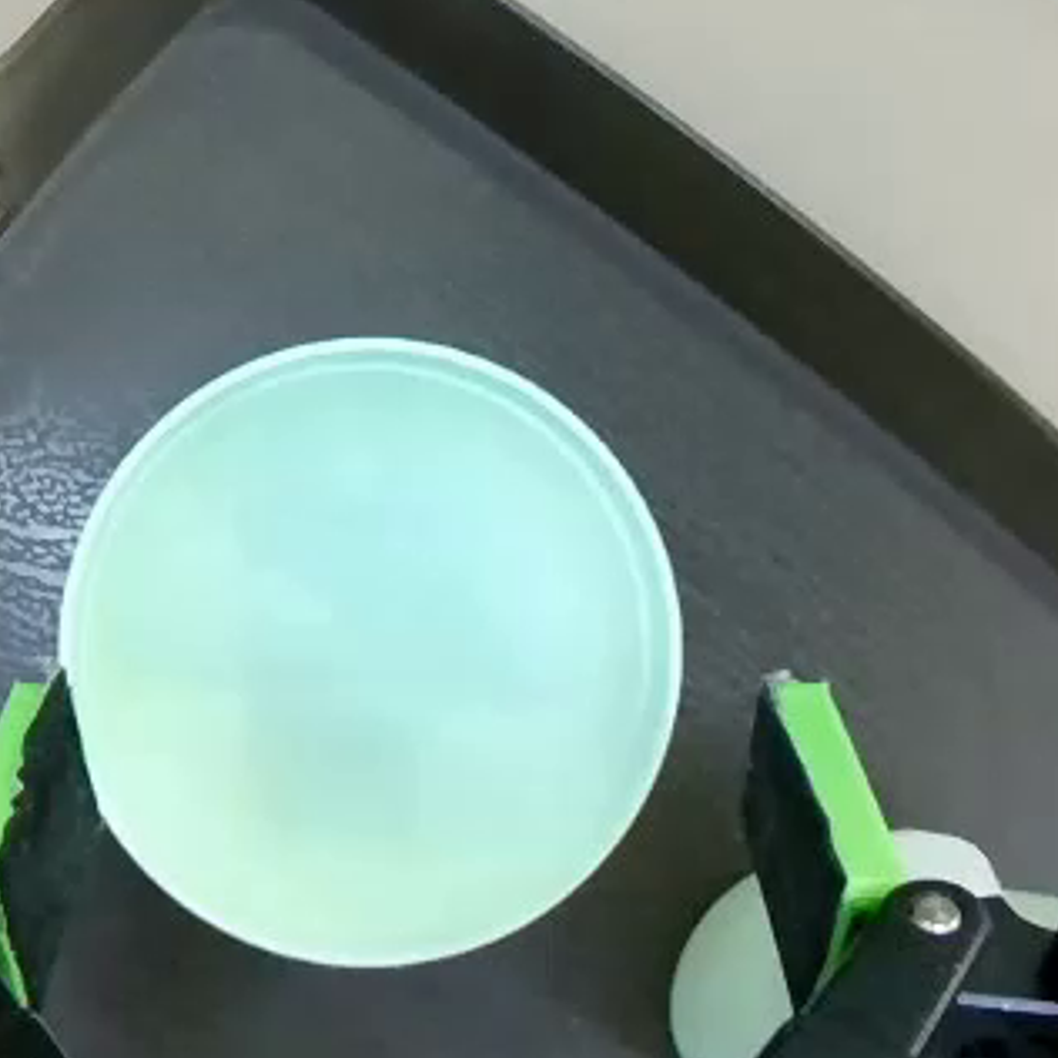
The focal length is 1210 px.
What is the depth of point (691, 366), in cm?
28.2
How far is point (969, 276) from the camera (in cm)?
30.4
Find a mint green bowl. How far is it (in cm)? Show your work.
Pixel: (373, 627)
Edge pixels: (300, 350), (450, 951)
Size in pixels = √((450 - 300)² + (951 - 350)²) = 619 px
Physical size ≈ 11.2 cm
Distance = focal length × physical size / size in pixels = 1210 × 11.2 / 619 = 21.9 cm
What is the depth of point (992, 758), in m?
0.275
